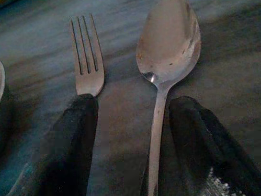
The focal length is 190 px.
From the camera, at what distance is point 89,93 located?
0.122 metres

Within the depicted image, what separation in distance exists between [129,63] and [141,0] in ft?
0.244

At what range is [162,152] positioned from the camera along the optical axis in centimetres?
8.9

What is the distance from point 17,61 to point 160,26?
5.67 inches

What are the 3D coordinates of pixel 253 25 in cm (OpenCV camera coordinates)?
(7.1, -4.2, 11.3)

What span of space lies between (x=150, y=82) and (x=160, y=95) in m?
0.014

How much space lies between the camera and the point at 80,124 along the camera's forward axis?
0.072m

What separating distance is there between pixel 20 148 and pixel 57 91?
0.044 m

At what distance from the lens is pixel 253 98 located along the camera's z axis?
8.9cm

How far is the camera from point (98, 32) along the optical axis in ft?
0.526

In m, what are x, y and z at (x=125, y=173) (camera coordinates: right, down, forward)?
(-0.003, 0.036, 0.090)

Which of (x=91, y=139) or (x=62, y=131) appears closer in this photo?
(x=62, y=131)

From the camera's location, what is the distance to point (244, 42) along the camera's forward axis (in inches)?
4.28

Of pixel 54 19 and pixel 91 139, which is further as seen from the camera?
pixel 54 19

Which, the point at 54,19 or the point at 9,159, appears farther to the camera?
the point at 54,19

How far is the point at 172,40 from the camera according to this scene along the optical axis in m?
0.114

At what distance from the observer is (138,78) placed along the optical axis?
0.121 meters

